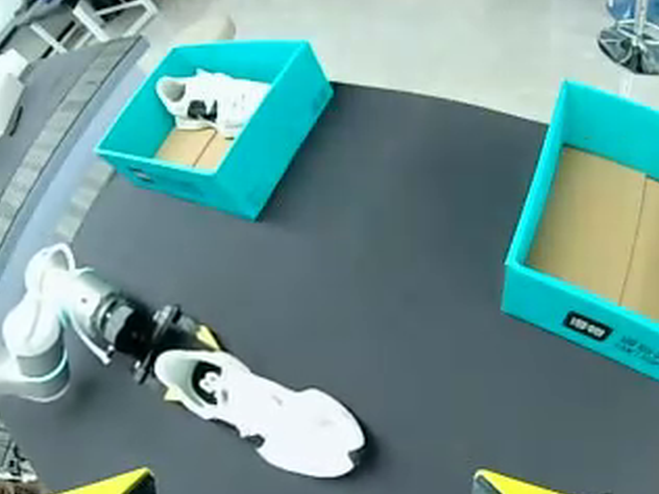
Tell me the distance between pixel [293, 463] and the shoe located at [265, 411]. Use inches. 2.9
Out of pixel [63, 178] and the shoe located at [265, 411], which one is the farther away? pixel [63, 178]
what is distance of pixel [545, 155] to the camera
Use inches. 18.3
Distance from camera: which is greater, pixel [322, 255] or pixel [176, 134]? pixel [176, 134]
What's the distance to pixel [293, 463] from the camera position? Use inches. 18.9
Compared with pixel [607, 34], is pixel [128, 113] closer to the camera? yep
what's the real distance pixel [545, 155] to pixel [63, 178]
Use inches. 53.8
